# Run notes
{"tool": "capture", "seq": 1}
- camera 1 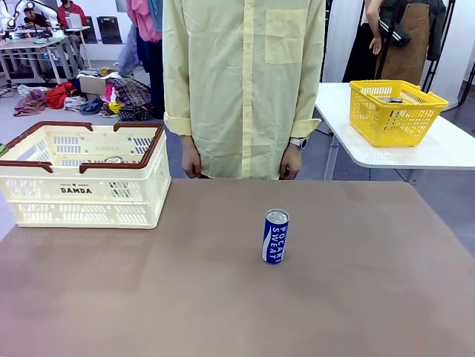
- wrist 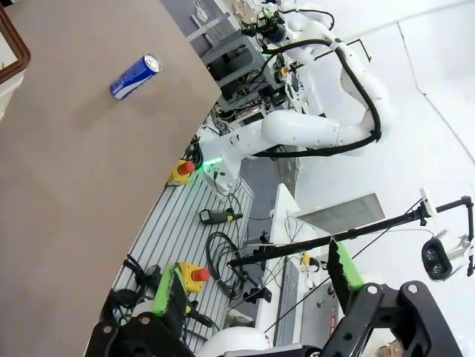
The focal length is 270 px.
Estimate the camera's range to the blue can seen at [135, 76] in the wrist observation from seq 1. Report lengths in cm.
The blue can seen at [135, 76] in the wrist observation from seq 1 sits about 51.3 centimeters away.

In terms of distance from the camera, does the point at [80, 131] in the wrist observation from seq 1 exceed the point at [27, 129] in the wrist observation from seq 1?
yes

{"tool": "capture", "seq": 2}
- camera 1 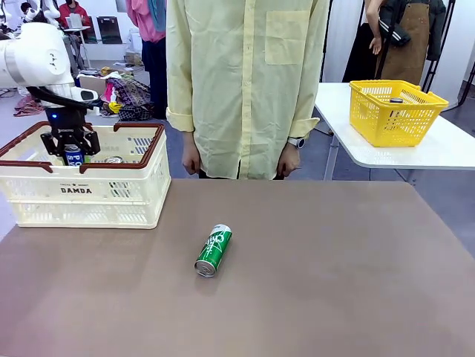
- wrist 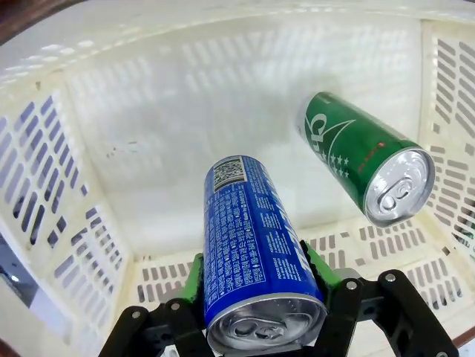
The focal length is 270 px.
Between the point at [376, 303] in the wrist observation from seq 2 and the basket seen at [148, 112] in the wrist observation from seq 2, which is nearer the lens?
The nearer one is the point at [376, 303] in the wrist observation from seq 2.

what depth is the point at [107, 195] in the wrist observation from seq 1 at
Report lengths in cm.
It's about 49.1 centimeters away.

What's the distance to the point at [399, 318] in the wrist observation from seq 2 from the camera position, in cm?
The point at [399, 318] in the wrist observation from seq 2 sits about 8.3 centimeters away.

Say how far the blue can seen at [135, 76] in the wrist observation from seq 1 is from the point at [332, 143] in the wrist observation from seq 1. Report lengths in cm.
60.6 centimeters

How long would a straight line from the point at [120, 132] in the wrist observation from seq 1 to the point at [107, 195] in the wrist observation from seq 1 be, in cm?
Somewhere around 15.6 centimeters.

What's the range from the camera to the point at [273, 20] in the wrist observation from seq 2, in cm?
The camera is 19.0 centimeters from the point at [273, 20] in the wrist observation from seq 2.

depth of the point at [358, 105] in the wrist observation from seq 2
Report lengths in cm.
Somewhere near 23.8 centimeters.

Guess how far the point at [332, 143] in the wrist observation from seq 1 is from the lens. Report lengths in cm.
Roughly 81.5 centimeters.

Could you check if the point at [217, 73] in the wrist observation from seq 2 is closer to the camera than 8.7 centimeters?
no

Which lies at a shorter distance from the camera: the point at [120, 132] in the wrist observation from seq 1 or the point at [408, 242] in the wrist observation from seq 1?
The point at [120, 132] in the wrist observation from seq 1 is closer.

